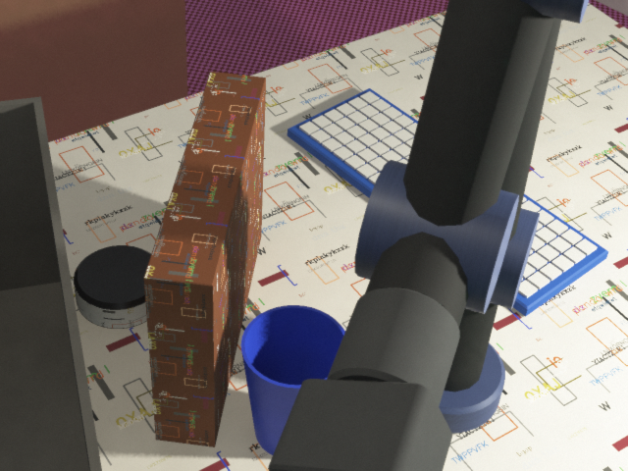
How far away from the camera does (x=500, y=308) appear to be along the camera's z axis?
108.6 cm

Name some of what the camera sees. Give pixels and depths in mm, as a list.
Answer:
- can [113, 287]: 1030 mm

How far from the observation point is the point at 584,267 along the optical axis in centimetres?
111.6

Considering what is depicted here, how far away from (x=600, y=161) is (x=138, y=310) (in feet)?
1.859

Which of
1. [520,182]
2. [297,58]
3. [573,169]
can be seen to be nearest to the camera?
[520,182]

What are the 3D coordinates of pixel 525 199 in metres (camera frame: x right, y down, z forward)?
(0.227, -0.038, 1.181)

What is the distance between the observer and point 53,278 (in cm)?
107.0

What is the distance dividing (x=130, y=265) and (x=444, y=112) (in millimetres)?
494

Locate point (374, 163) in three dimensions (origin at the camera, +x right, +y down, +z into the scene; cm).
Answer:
(6.6, -7.9, 121.1)

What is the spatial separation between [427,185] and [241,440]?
0.380 m

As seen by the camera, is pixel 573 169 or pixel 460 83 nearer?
pixel 460 83

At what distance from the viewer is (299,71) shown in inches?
53.53

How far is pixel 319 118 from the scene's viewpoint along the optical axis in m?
1.265

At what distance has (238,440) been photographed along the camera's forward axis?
95.5 centimetres

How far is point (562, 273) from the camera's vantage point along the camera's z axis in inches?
43.57

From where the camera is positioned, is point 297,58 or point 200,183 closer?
point 200,183

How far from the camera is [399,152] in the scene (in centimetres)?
122.7

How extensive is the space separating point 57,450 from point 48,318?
6.03 inches
